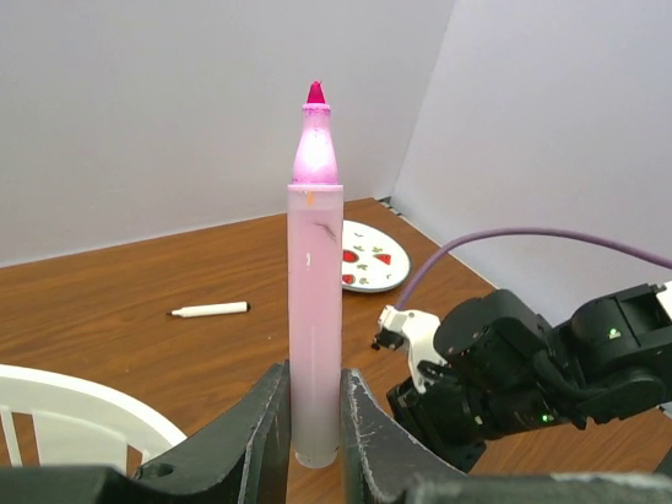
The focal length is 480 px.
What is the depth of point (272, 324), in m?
0.662
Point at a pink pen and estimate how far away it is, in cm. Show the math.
Position in the image: (314, 294)
Edges: (288, 274), (341, 274)
Span in pixels = 341 - 288 = 53 px
Physical span ≈ 1.4 cm
Distance = focal length × physical span / span in pixels = 480 × 1.4 / 53 = 12.7 cm
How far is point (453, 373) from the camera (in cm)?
42.6
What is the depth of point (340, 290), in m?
0.128
